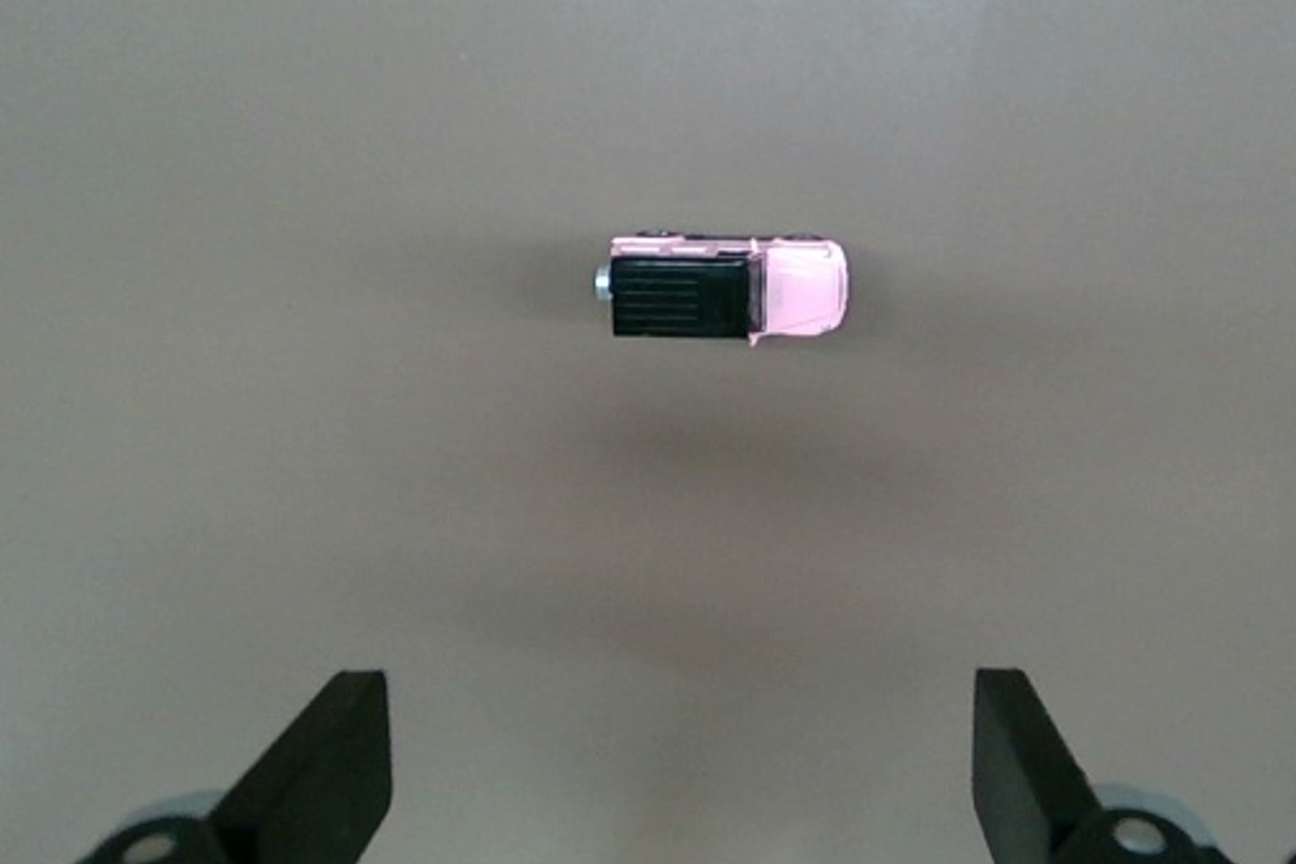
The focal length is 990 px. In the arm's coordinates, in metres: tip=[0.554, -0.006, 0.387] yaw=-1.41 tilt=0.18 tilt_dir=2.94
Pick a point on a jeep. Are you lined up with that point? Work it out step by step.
Jeep: at (732, 290)
Spot straight below the gripper: (770, 248)
Offset right in the picture ≈ -0.019 m
Offset up in the picture ≈ -0.018 m
Picture right, in the arm's axes = (cos(yaw), sin(yaw)) = (cos(-1.41), sin(-1.41)) = (0.160, -0.987)
Picture up, in the arm's axes = (-sin(yaw), cos(yaw)) = (0.987, 0.160)
Move = offset right × picture right + offset up × picture up = -0.019 × (0.160, -0.987) + (-0.018) × (0.987, 0.160) = (-0.021, 0.016) m
Target = tip + move = (0.554, -0.006) + (-0.021, 0.016) = (0.533, 0.010) m
Length of the move = √((-0.021)² + 0.016²) = 0.026 m
Lined up (within 0.02 m)? 0.026 ≥ 0.02, so no
